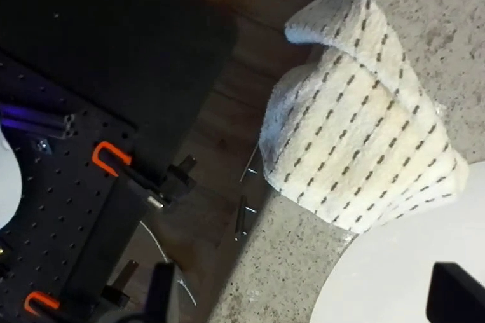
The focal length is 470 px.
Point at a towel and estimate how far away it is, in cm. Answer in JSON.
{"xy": [364, 163], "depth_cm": 44.1}
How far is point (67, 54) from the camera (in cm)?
49.9
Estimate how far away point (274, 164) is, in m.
0.478
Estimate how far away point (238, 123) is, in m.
1.286
